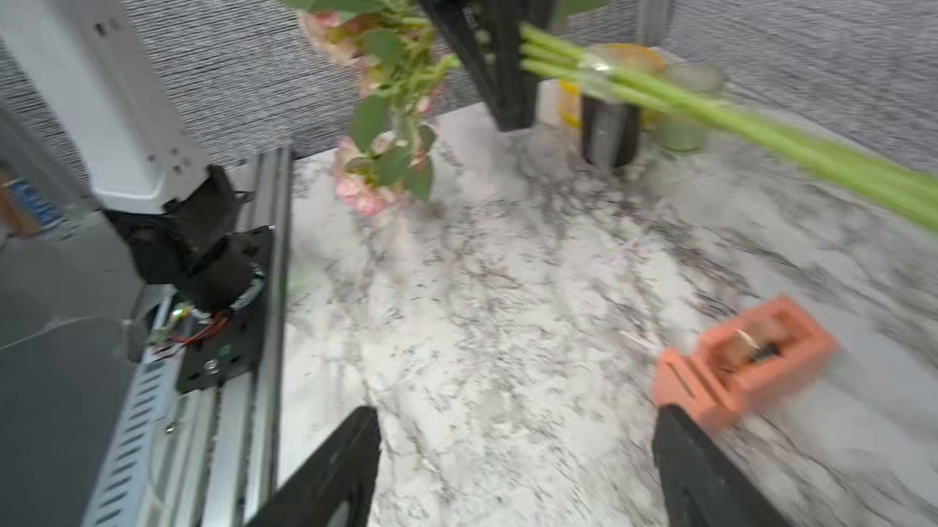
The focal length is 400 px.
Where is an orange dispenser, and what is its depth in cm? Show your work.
Location: (759, 355)
Endpoints: (659, 406), (822, 328)
Size in pixels = sqrt((822 - 659)^2 + (406 - 328)^2) = 181 px
True size: about 12.9 cm
Depth = focal length * true size / size in pixels = 400 * 12.9 / 181 = 28.5 cm
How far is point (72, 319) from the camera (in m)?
0.448
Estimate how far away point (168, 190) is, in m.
0.324
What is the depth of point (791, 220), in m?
0.451
